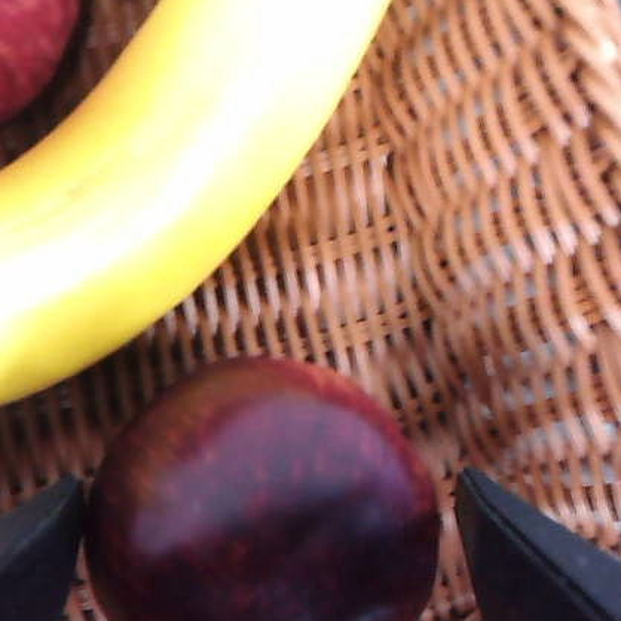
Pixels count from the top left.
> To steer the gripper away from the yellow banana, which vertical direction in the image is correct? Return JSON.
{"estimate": "down"}
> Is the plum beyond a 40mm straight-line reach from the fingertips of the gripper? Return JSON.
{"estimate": false}
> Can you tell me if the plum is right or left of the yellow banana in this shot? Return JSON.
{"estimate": "right"}
